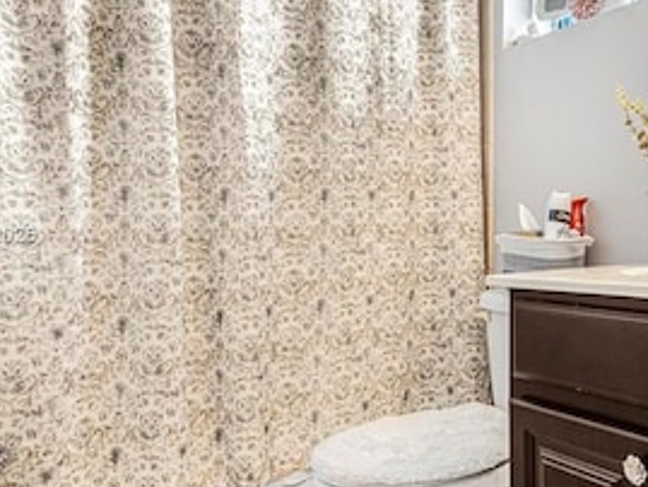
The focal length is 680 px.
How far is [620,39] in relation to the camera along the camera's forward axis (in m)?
1.65

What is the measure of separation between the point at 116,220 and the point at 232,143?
343mm

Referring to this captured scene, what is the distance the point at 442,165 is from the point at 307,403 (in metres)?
0.85

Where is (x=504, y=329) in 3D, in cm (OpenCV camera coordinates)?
(49, 23, 176)

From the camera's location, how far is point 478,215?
222 centimetres

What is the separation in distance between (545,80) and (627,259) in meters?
0.62

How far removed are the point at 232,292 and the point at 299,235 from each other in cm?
25

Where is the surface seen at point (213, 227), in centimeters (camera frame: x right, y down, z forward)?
(-27, -4, 194)

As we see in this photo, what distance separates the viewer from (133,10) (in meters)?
1.85

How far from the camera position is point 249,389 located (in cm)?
195

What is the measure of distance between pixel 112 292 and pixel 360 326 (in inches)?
26.5

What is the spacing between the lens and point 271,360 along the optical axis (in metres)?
1.99

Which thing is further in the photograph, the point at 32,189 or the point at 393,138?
the point at 393,138

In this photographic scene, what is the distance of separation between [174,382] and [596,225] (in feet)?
3.86

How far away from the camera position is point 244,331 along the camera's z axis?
1.95 m

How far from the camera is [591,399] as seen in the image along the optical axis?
3.45 ft

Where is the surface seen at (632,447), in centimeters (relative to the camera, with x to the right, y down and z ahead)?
(46, 31, 95)

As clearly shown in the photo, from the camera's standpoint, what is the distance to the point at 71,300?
5.91ft

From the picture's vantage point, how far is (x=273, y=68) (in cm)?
200

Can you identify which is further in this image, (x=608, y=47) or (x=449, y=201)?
(x=449, y=201)

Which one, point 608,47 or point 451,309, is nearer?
point 608,47
